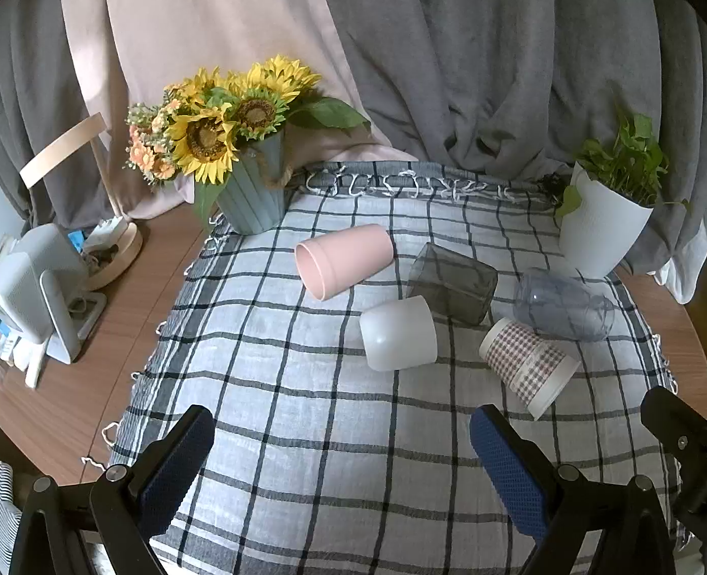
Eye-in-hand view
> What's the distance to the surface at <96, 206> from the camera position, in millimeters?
578 mm
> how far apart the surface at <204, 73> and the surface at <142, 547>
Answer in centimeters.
49.1 cm
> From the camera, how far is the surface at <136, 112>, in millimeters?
274 mm
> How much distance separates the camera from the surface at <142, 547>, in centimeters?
3.4 cm
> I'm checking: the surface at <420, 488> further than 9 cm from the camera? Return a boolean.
True
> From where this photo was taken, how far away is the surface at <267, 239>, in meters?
0.476 m
